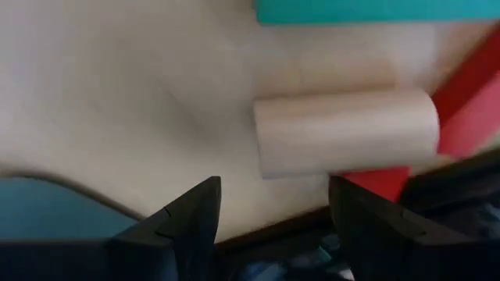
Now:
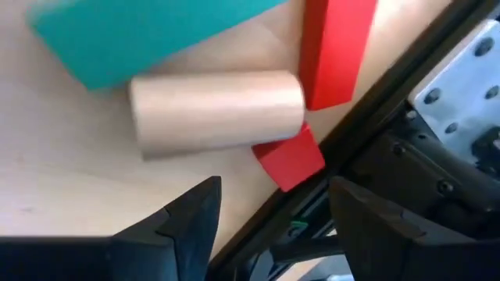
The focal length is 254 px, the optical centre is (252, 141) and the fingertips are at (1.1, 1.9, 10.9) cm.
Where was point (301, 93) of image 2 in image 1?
[438, 125]
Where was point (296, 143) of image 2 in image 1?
[385, 175]
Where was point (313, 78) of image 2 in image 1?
[449, 118]
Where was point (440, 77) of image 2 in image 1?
out of view
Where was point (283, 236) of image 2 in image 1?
[300, 257]
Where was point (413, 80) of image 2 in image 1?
out of view
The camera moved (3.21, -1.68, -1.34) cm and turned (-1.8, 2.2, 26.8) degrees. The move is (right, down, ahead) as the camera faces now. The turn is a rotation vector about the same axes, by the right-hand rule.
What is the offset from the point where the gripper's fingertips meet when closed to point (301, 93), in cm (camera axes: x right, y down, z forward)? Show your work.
In image 1: (438, 125)
Lens distortion: small
With the camera's turn undone = (438, 125) rotated by (1.8, -2.2, -26.8) degrees = (397, 39)
Parallax in x = 397 − 301 = 96 px
Pixels from centre = 397 − 252 = 145 px
Depth = (focal length × move right − pixels from centre × move ahead) / parallax = (254 × 3.21 − 145 × (-1.34)) / 96 = (815.34 − (-194.3)) / 96 = 1009.64 / 96 = 10.5 cm
Right of the camera = (x − centre x) × depth / focal length = (301 − 252) × 10.5 / 254 = 2.0 cm
Down from the camera = (y − centre y) × depth / focal length = (93 − 141) × 10.5 / 254 = -2.0 cm
Offset = (right, down, depth) − fingertips = (2.0, -2.0, 10.5) − (1.1, 1.9, 10.9) = (0.9, -3.9, -0.4) cm
Between the fingers? no
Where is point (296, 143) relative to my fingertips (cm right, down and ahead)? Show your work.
In image 1: (385, 175)
Lens distortion: small
With the camera's turn undone = (385, 175) rotated by (1.8, -2.2, -26.8) degrees = (372, 107)
Parallax in x = 372 − 296 = 76 px
Pixels from centre = 372 − 252 = 120 px
Depth = (focal length × move right − pixels from centre × move ahead) / parallax = (254 × 3.21 − 120 × (-1.34)) / 76 = (815.34 − (-160.8)) / 76 = 976.14 / 76 = 12.8 cm
Right of the camera = (x − centre x) × depth / focal length = (296 − 252) × 12.8 / 254 = 2.2 cm
Down from the camera = (y − centre y) × depth / focal length = (143 − 141) × 12.8 / 254 = 0.1 cm
Offset = (right, down, depth) − fingertips = (2.2, 0.1, 12.8) − (1.1, 1.9, 10.9) = (1.1, -1.8, 1.9) cm
Between the fingers? no
